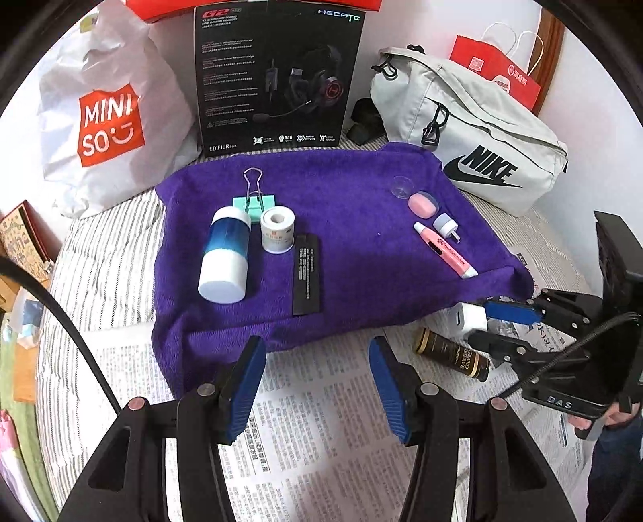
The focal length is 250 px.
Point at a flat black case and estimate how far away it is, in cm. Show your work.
Location: (307, 274)
Edge pixels: (293, 274), (319, 274)
Apparent span = 319 - 293 = 26 px
True span ~ 2.0 cm
Distance = focal length * true span / apparent span = 250 * 2.0 / 26 = 19.2 cm
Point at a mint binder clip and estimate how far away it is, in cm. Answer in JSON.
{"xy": [254, 198], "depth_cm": 22.6}
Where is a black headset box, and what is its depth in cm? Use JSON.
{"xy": [277, 76], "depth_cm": 23.3}
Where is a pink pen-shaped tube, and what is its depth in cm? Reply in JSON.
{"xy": [444, 249], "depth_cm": 23.0}
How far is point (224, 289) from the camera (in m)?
0.17
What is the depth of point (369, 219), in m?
0.26
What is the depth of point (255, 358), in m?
0.10
